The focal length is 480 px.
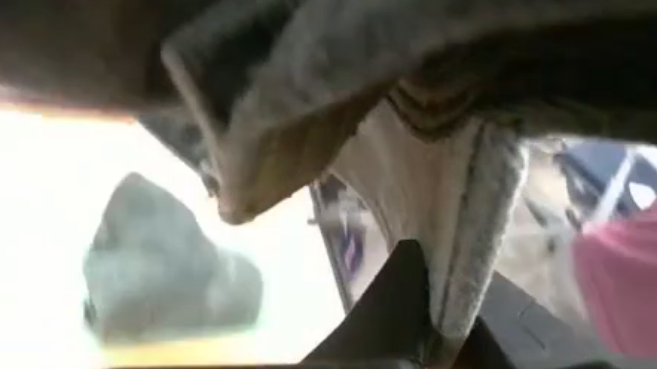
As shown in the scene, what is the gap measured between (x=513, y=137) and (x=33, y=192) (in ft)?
2.291

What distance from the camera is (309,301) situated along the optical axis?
661 millimetres

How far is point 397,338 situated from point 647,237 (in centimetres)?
90.6

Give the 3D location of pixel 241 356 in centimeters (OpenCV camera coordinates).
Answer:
(-9.2, 18.4, 53.3)

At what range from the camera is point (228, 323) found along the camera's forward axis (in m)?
0.539

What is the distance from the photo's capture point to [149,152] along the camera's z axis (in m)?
0.747

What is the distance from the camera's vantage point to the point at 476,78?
61 millimetres

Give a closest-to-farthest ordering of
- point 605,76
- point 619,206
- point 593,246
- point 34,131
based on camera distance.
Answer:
point 605,76 < point 34,131 < point 593,246 < point 619,206

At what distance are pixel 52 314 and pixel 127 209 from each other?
13.1 centimetres

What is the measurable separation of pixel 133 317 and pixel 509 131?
20.04 inches

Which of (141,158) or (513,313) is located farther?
(141,158)

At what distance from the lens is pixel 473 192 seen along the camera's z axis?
2.58 inches

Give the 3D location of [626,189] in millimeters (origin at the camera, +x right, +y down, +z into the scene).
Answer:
(1167, 21, 1768)

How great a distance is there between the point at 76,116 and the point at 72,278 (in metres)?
0.280

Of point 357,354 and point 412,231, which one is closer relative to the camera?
point 357,354

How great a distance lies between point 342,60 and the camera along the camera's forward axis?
61 mm

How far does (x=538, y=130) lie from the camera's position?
5.7cm

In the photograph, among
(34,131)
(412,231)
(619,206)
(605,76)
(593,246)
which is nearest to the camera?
(605,76)

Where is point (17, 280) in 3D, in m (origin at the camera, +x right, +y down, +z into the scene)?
(-0.336, 0.104, 0.558)

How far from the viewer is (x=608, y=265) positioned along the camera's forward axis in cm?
80.4

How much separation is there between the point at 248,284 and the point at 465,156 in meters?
0.537

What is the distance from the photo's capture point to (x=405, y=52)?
5.8cm

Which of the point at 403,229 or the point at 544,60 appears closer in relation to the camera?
the point at 544,60
